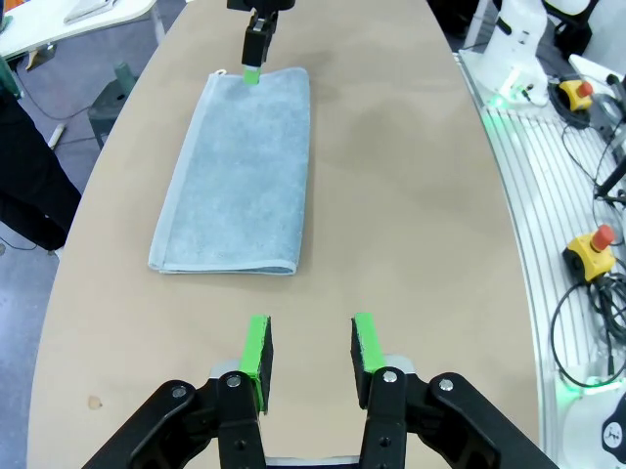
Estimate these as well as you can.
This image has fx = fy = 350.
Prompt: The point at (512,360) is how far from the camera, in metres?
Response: 0.338

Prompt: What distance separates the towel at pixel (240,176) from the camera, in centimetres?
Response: 44.6

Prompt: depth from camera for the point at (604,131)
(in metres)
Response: 0.716

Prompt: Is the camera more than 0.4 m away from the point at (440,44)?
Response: Yep.

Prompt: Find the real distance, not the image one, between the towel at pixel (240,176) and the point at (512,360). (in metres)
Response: 0.398

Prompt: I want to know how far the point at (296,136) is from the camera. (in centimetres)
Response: 47.9

